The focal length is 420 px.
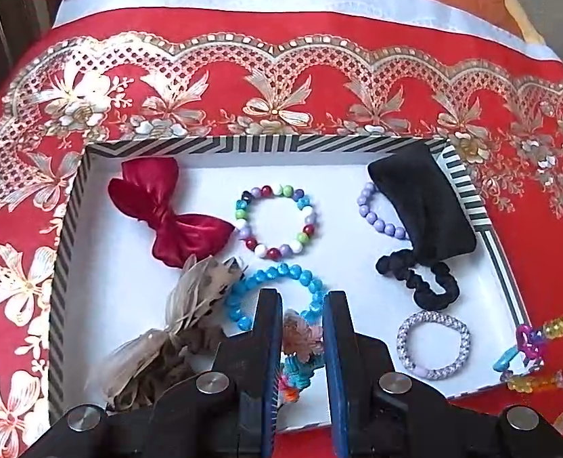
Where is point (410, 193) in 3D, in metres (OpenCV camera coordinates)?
(0.107, -0.029, 0.334)

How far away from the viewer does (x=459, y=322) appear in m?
0.293

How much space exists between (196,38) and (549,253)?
1.428 ft

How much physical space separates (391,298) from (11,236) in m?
0.316

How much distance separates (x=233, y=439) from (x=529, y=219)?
0.403 metres

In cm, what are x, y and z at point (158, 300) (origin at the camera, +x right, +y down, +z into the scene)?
(-8.8, 5.2, 28.8)

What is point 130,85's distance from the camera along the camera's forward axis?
0.399 meters

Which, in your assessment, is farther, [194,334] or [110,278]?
[110,278]

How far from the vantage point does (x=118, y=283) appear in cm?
29.0

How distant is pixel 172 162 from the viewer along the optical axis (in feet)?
1.101

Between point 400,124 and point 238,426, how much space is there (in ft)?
1.330

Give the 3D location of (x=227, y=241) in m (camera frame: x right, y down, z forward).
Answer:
(-0.042, 0.010, 0.317)

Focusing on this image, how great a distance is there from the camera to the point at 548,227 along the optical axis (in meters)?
0.371

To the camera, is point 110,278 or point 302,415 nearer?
point 302,415

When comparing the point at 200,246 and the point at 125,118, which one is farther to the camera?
the point at 125,118

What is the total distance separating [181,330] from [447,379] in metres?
0.191

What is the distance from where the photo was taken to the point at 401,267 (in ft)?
0.975

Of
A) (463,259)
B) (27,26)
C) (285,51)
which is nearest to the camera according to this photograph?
(463,259)

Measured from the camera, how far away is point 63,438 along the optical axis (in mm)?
64

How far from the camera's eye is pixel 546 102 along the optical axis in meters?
0.481

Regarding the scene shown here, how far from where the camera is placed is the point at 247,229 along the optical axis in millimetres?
323

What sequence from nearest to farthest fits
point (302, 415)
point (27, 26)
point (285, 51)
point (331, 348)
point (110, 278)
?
point (331, 348)
point (302, 415)
point (110, 278)
point (285, 51)
point (27, 26)

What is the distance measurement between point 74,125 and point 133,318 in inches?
8.67
